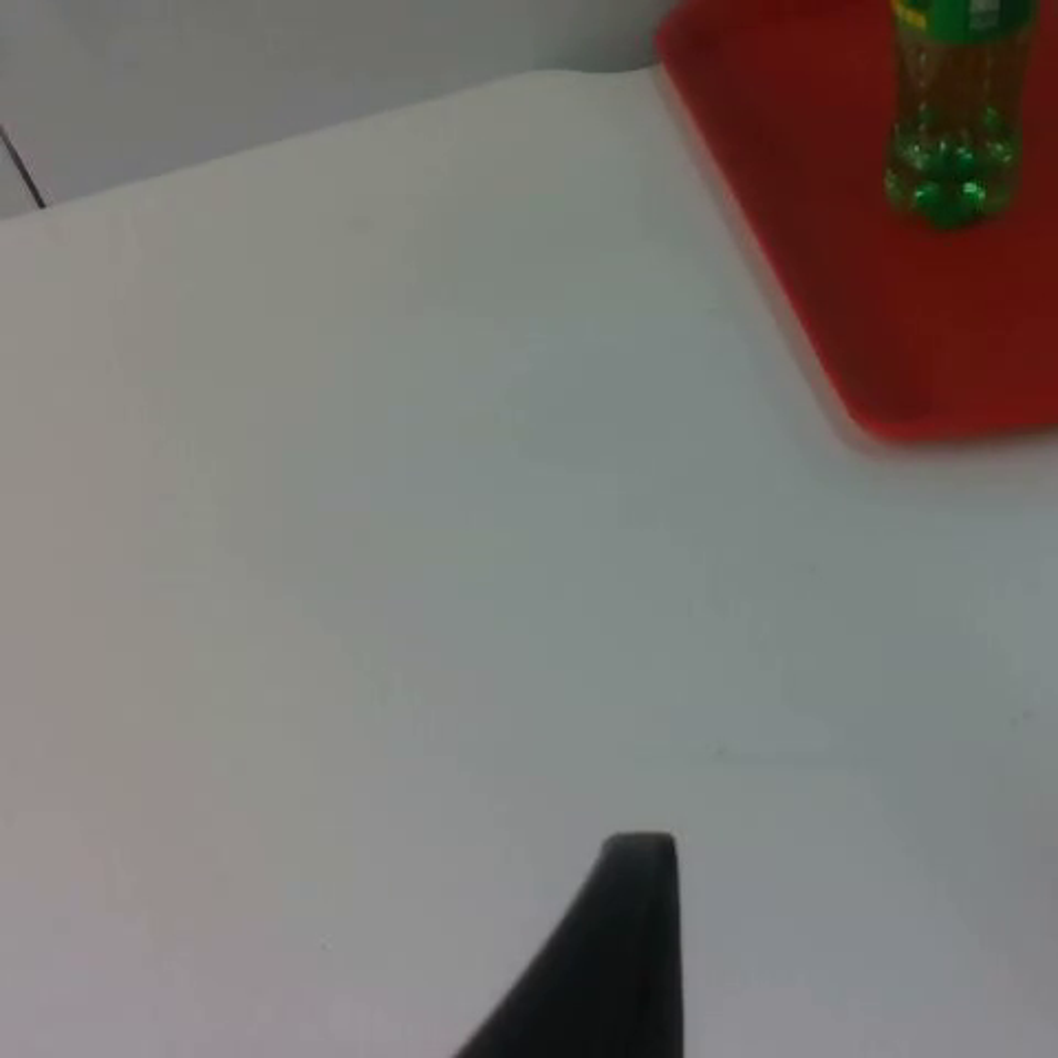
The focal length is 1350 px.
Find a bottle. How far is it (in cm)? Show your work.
Location: (962, 49)
Opposite edges: (898, 110), (1019, 114)
Apparent size = √((1019 − 898)² + (114 − 110)²) = 121 px
Real size ≈ 5.3 cm
Distance = focal length × real size ÷ apparent size = 1350 × 5.3 ÷ 121 = 59.1 cm
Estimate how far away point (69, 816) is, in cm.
46.0
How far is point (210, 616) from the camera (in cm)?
51.2
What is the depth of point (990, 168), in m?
0.608
